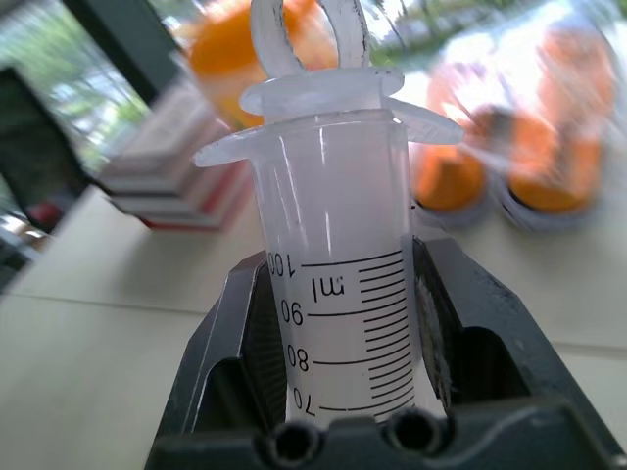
### If I'm looking through this camera, how far away is the syringe located at [337, 264]? Report lengths in mm. Tell me briefly.
It's 76 mm away.

### Tell me the distance from the viewpoint to the point at [272, 153]. Report lengths in mm. Tell me briefly.
The point at [272, 153] sits about 78 mm away.

### Depth estimate for the point at [435, 260], please. Report lengths in mm. Tell me briefly.
That's 77 mm.

### Could you estimate how far the point at [381, 356] is from the camera? Report lengths in mm. Tell me briefly.
Roughly 81 mm.

